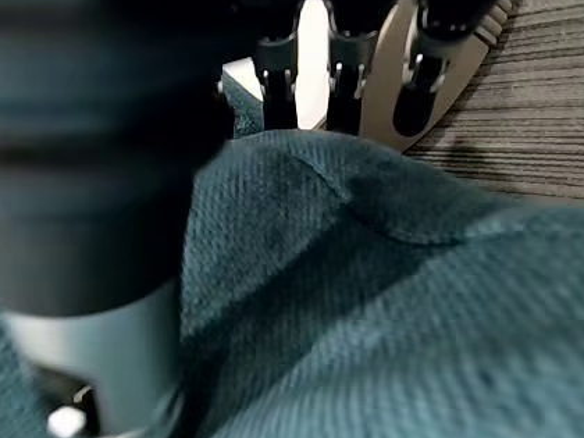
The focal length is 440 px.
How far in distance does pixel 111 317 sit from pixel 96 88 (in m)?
0.037

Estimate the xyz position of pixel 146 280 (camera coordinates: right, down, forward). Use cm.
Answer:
(-2.3, 1.0, 6.7)

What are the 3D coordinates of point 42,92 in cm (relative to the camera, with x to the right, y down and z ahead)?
(-2.6, -1.3, 4.4)

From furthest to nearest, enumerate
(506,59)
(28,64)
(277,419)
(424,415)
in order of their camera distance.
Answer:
(506,59), (277,419), (424,415), (28,64)

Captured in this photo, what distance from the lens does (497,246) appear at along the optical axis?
0.086 meters

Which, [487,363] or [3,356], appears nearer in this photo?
[487,363]

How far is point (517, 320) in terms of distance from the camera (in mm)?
70

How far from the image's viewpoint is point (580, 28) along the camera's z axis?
0.549 meters

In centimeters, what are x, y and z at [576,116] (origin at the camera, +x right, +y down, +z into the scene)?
(32.7, -11.9, 54.1)

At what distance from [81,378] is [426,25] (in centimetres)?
13.8

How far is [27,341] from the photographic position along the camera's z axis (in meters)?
0.065

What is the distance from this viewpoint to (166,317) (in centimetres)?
7.5

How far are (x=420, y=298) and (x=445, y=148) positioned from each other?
558 millimetres

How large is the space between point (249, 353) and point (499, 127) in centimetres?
56.7

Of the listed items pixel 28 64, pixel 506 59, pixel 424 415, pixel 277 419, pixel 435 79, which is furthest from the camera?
pixel 506 59

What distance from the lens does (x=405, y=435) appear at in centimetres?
6.3

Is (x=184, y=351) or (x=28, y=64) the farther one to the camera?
(x=184, y=351)

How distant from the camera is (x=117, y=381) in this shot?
72 millimetres

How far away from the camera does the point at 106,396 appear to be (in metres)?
0.072

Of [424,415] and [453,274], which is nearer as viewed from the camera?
[424,415]

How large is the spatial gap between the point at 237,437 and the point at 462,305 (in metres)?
0.052

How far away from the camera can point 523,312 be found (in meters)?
0.071

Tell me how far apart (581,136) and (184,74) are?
59.6 cm
